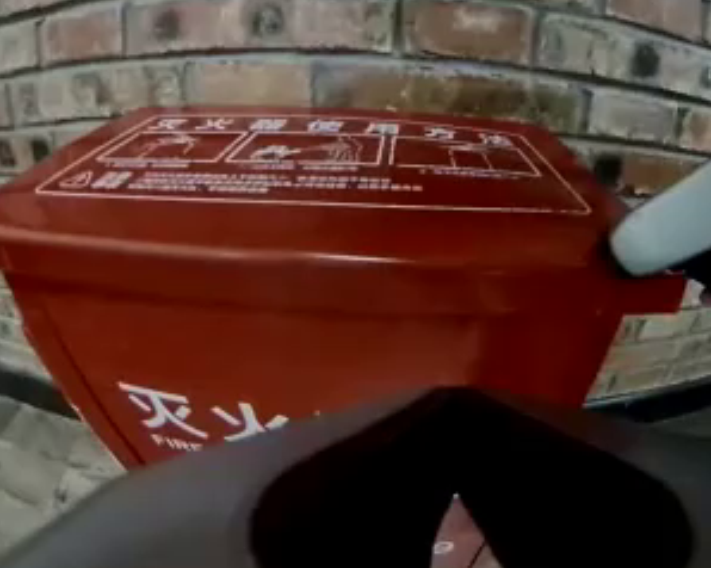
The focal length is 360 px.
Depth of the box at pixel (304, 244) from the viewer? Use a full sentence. The distance from the camera to the box at pixel (304, 244) is 130 mm.
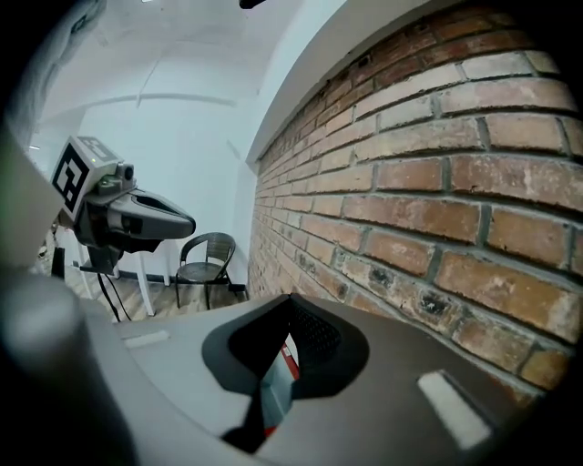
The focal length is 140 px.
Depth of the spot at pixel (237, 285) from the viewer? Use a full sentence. The distance from the camera to the spot at pixel (237, 285) is 1424 mm.
